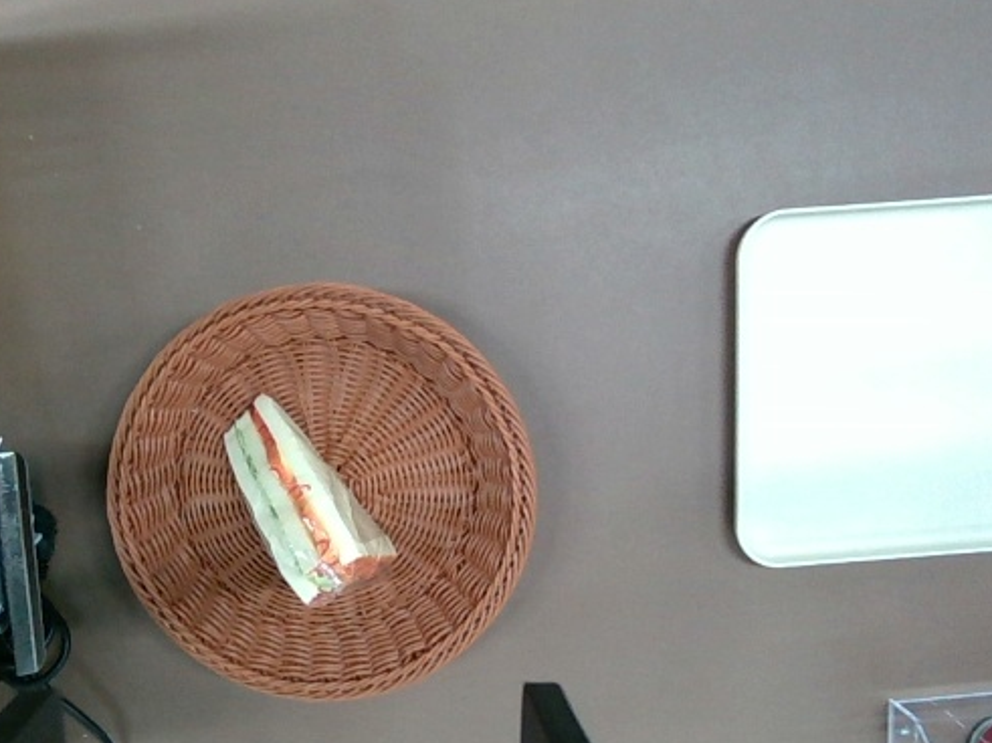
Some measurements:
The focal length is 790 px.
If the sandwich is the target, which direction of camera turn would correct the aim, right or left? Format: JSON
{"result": "left"}
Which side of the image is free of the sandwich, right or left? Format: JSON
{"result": "right"}
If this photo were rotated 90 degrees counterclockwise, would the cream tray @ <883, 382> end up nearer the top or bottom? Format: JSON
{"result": "top"}
